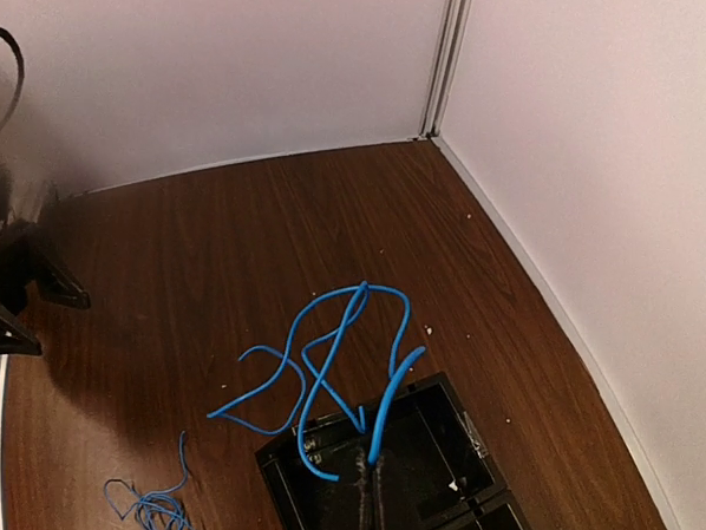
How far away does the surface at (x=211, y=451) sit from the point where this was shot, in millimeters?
Somewhere near 349mm.
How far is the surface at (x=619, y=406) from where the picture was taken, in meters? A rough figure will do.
Roughly 0.41m from the viewpoint.
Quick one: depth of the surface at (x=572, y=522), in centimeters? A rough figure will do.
That's 32cm.
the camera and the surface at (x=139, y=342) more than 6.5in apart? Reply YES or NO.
YES
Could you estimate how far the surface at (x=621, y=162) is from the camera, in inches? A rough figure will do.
It's 14in away.
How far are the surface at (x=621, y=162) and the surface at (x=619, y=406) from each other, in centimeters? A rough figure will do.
I'd say 30cm.
